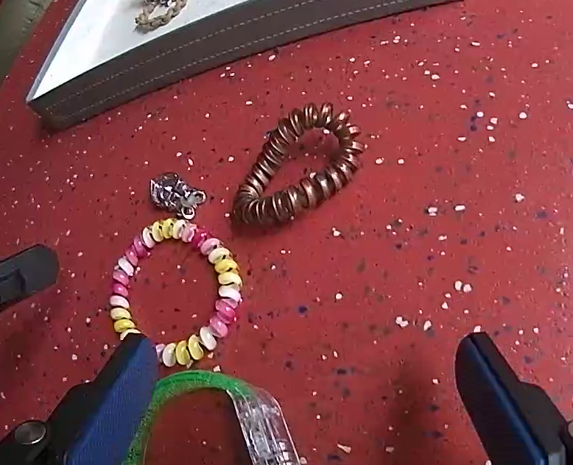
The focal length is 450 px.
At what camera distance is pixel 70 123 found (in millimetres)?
292

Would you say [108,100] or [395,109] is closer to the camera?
[395,109]

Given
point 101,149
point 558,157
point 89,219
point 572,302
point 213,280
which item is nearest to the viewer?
point 572,302

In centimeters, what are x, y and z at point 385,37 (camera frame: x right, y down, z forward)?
(5.1, -10.1, 21.5)

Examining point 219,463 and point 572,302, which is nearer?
point 572,302

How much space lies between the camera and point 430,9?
0.213 meters

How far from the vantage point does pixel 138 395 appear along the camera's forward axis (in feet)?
0.335

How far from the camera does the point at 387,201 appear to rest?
0.569 ft

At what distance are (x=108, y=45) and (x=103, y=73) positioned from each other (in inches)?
4.09

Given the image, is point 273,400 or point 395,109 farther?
point 395,109

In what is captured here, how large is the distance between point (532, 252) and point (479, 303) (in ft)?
0.088

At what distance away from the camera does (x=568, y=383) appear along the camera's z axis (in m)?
0.118

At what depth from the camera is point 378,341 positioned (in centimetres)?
15.1

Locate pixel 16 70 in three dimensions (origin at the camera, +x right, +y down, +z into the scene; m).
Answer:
(-0.313, -0.184, 0.432)

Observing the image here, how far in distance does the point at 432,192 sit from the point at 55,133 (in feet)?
0.908

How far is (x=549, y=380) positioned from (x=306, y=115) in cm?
13.4

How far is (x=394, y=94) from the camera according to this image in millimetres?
196

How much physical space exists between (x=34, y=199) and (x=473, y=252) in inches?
10.79

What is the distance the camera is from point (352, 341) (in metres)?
0.154

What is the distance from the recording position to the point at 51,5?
49.7 cm

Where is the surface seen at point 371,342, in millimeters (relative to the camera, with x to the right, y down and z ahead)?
(29, 38, 152)

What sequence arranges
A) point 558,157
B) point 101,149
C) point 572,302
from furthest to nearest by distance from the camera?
point 101,149 → point 558,157 → point 572,302

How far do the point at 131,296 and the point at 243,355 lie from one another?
2.67 inches
